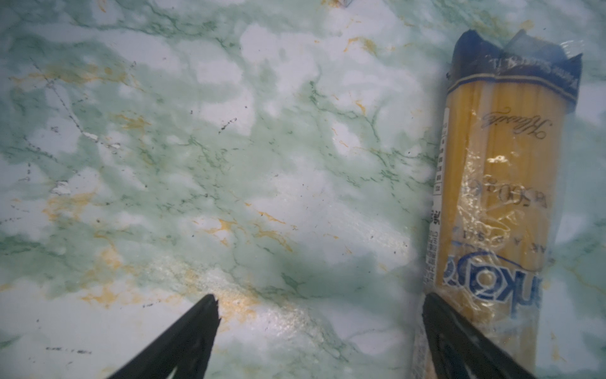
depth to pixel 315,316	137 mm.
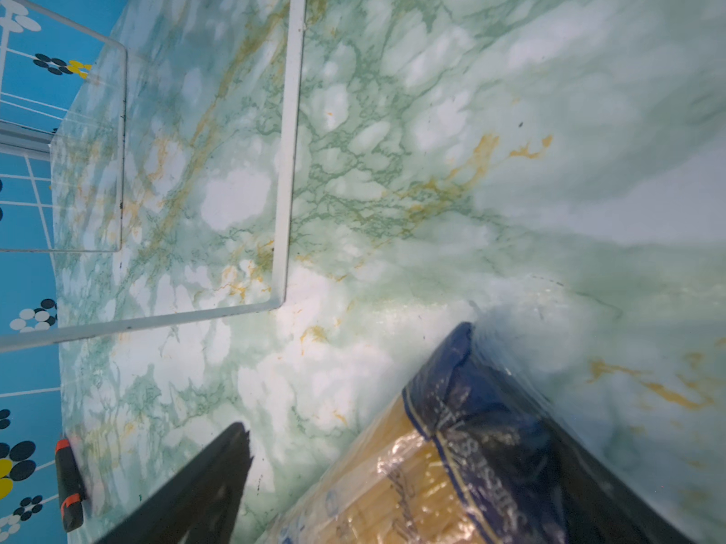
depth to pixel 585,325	91 mm.
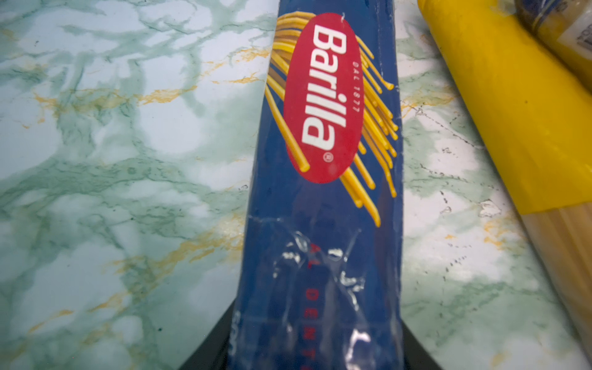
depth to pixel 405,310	99 mm.
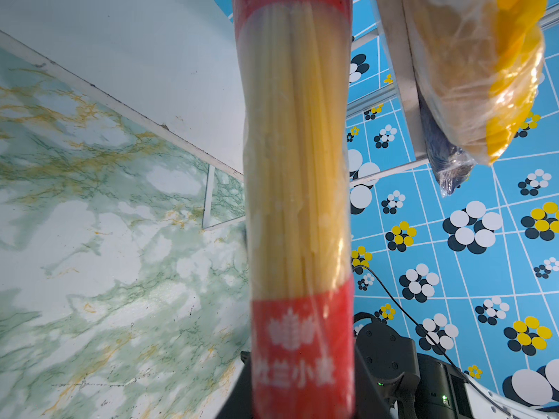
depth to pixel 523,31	61 mm.
